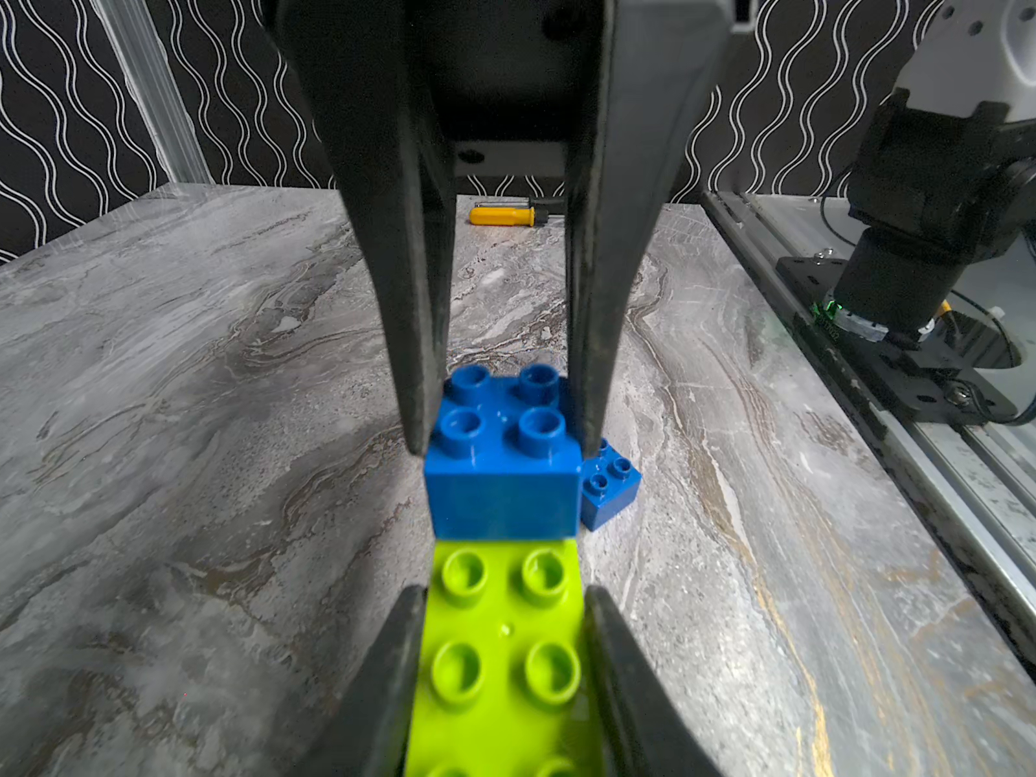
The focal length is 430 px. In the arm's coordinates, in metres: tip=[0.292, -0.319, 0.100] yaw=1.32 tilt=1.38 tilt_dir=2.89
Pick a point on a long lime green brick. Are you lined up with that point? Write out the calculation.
Long lime green brick: pixel (503, 646)
Where the gripper would land if lowered vertically: (510, 613)
Gap right in the image ≈ -0.001 m
Gap up in the image ≈ -0.012 m
Image right, in the arm's axes = (cos(yaw), sin(yaw)) = (cos(1.32), sin(1.32)) = (0.248, 0.969)
Image up, in the arm's axes = (-sin(yaw), cos(yaw)) = (-0.969, 0.248)
Move = gap right * image right + gap up * image up = -0.001 * (0.248, 0.969) + (-0.012) * (-0.969, 0.248) = (0.011, -0.004) m
Goal = tip + move = (0.292, -0.319) + (0.011, -0.004) = (0.303, -0.323) m
Length of the move = sqrt(0.011^2 + (-0.004)^2) = 0.012 m
Lined up (within 0.02 m)? 0.012 < 0.02, so yes
